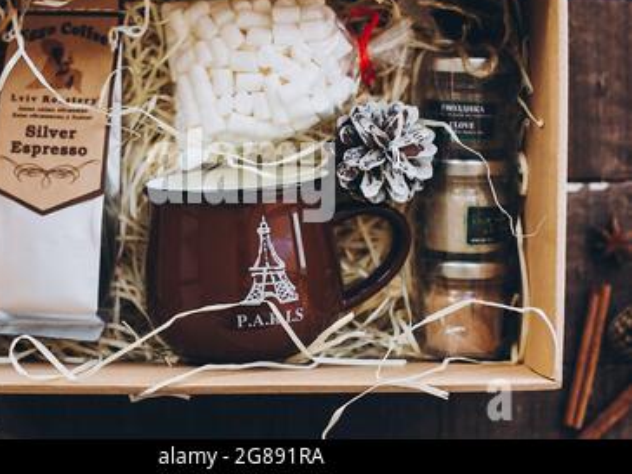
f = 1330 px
(1) Quick check: how far is the glass spice jar at (x=471, y=105) from the coffee bag at (x=54, y=174)? Answer in a sentence.
Solution: The distance is about 20.9 cm.
(2) Quick check: how far is the pine cone at (x=384, y=151) from the cinnamon stick at (x=592, y=355)? Answer in a sentence.
Solution: The distance is about 17.3 cm.
(3) Quick check: how far is the surface at (x=356, y=65) from the brown ceramic mug at (x=254, y=275)? Answer in a sentence.
Solution: The distance is about 12.7 cm.
(4) Quick check: how far is the surface at (x=209, y=221) from the surface at (x=276, y=66)? Answer in a sentence.
Solution: The distance is about 9.0 cm.
